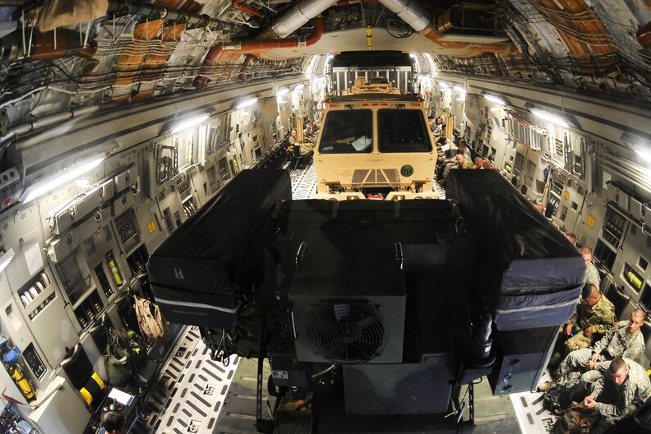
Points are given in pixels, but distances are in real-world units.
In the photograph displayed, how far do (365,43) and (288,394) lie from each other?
8554 mm

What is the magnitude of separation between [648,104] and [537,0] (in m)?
2.19

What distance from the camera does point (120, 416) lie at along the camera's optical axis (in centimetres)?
426

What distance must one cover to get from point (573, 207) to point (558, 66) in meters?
3.09

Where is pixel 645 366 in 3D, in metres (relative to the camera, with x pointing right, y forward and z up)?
(4.81, 5.16, -2.24)

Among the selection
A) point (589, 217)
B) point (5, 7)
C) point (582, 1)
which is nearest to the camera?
point (5, 7)

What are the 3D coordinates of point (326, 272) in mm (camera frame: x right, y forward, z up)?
(25, 2715, -394)

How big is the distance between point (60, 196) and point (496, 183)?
5897 mm

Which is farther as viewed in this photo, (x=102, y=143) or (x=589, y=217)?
(x=589, y=217)

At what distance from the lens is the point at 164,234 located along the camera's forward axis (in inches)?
340

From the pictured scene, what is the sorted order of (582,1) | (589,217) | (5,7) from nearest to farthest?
(5,7)
(582,1)
(589,217)

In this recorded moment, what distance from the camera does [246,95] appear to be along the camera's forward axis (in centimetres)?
1198

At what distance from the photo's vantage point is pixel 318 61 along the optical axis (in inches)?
837

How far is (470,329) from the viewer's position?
270 centimetres

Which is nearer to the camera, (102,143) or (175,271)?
(175,271)

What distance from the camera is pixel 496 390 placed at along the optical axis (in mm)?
3066

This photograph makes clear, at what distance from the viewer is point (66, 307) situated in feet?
18.9

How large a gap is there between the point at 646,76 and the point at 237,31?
25.7ft

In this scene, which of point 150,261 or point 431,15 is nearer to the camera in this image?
point 150,261

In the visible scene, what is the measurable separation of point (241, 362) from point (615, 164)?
687 centimetres

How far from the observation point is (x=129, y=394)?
17.2 ft

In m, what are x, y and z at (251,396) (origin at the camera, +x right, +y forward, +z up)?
(-0.92, 5.15, -2.34)

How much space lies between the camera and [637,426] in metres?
4.30
